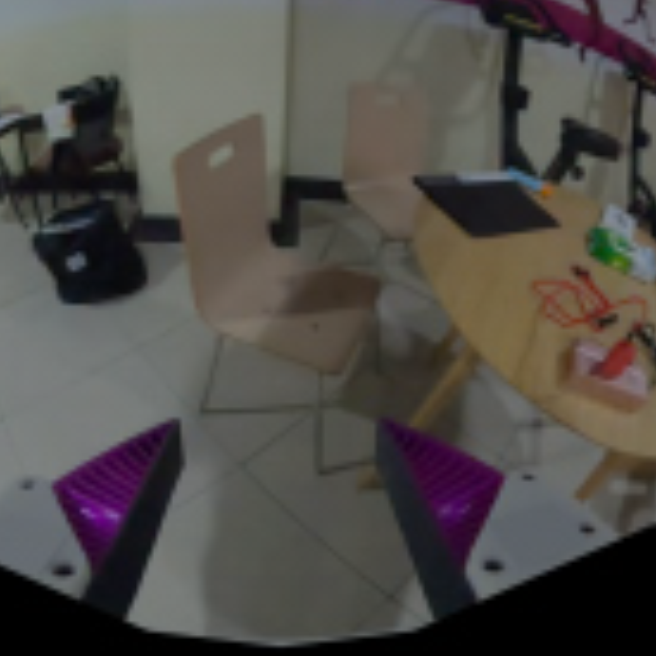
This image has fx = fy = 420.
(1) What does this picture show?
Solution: A gripper with two purple-and-black fingers faces a tiled room with pale chairs, a wooden table holding assorted items, and a black bag on the floor.
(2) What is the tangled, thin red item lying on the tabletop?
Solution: It looks like a red cable or cord.
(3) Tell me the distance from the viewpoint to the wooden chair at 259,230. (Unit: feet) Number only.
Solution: 3.9
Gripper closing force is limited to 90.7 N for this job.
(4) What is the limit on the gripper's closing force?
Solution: 90.7 N
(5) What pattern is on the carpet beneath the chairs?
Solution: There's no carpet; the floor is tiled.
